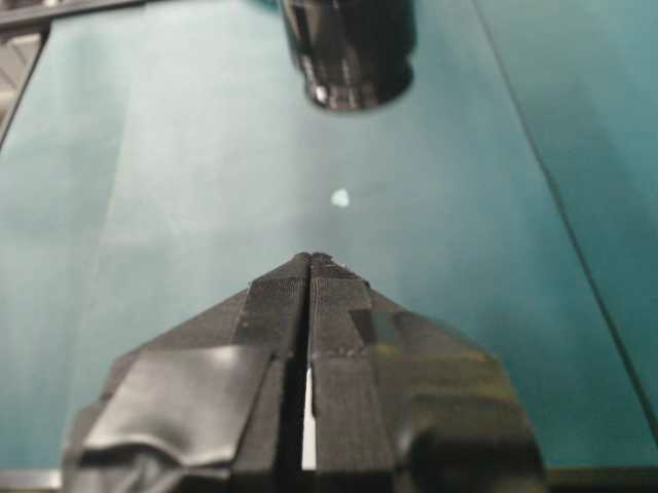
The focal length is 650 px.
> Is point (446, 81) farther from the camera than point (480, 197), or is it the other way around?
The more distant is point (446, 81).
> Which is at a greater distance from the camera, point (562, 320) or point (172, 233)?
It would be point (172, 233).
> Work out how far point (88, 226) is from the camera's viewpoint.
Depth: 0.514 meters.
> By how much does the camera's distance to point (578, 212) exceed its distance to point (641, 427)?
0.108 meters.
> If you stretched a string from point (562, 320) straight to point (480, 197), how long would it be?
They're about 0.122 meters apart.
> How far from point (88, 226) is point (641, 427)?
They're about 0.420 meters apart.
